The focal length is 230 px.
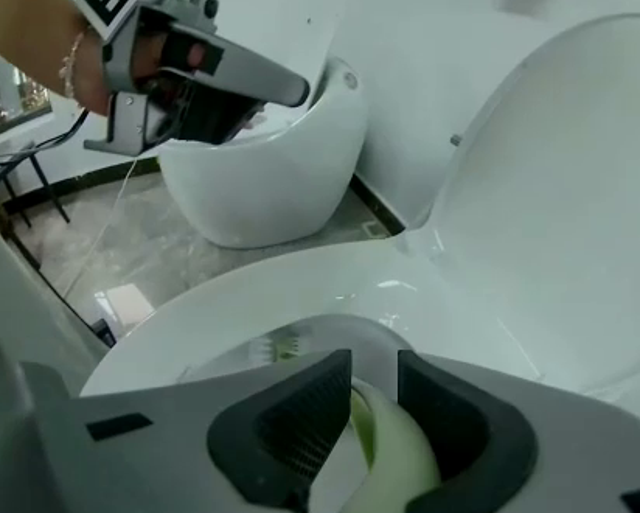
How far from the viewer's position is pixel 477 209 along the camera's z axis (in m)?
0.26

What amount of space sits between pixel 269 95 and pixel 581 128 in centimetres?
30.3

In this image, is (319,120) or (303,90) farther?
(319,120)

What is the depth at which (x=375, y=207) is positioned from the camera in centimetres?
103.0

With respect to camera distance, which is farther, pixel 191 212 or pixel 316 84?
pixel 191 212

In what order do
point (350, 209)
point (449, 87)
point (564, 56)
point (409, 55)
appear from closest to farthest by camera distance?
point (564, 56) < point (449, 87) < point (409, 55) < point (350, 209)

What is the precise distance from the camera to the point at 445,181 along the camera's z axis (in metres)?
0.29

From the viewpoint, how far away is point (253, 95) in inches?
5.69

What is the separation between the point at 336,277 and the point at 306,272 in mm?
36

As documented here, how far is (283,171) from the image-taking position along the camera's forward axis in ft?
2.11

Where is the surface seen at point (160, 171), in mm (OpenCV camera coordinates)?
(-918, -451, 1217)

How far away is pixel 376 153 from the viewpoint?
935 mm

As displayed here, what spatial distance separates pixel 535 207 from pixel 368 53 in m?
1.02

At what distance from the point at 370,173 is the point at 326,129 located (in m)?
0.47

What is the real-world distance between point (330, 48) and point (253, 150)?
31.5 centimetres

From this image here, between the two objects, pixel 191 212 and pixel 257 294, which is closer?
pixel 257 294

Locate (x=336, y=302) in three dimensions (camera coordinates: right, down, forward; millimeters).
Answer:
(19, 55, 282)

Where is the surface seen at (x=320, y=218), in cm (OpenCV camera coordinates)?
(0.1, -14.1, 87.7)

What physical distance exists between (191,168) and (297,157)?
28.2cm

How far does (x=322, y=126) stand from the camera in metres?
0.59

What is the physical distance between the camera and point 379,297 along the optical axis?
278 millimetres

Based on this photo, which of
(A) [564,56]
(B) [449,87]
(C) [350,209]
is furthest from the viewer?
(C) [350,209]

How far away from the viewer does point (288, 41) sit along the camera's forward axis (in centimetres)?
71.4
